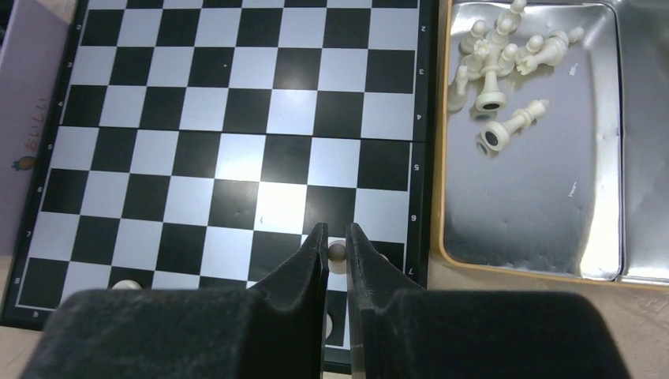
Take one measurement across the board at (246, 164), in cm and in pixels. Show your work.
True size ≈ 27.2 cm
Opposite edges: (37, 164), (424, 164)
Apparent size = 424 - 37 = 387 px
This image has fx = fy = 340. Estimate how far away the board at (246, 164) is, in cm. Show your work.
Distance from the camera = focal length * true size / apparent size = 340 * 27.2 / 387 = 23.9 cm
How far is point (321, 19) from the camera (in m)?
0.238
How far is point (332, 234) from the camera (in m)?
0.211
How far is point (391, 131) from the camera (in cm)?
21.9
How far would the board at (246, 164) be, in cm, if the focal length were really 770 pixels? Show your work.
Distance from the camera = focal length * true size / apparent size = 770 * 27.2 / 387 = 54.1 cm
